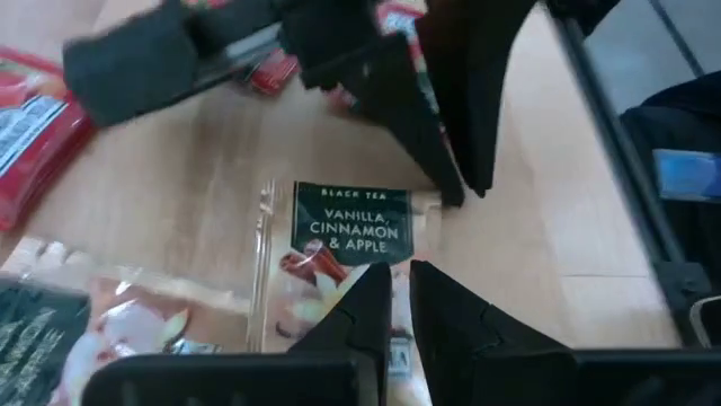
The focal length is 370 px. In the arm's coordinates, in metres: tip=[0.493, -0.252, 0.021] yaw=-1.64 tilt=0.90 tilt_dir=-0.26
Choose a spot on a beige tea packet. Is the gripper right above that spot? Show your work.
Beige tea packet: at (343, 230)
Going straight down, the gripper lands at: (381, 288)
Error right in the picture ≈ -0.014 m
Error up in the picture ≈ 0.019 m
Picture right, in the arm's axes = (cos(yaw), sin(yaw)) = (cos(-1.64), sin(-1.64)) = (-0.069, -0.998)
Picture up, in the arm's axes = (-sin(yaw), cos(yaw)) = (0.998, -0.069)
Move = error right × picture right + error up × picture up = -0.014 × (-0.069, -0.998) + 0.019 × (0.998, -0.069) = (0.020, 0.013) m
Goal = tip + move = (0.493, -0.252) + (0.020, 0.013) = (0.513, -0.239) m
Length of the move = √(0.020² + 0.013²) = 0.024 m
Lined up (within 0.02 m)? 0.024 ≥ 0.02, so no
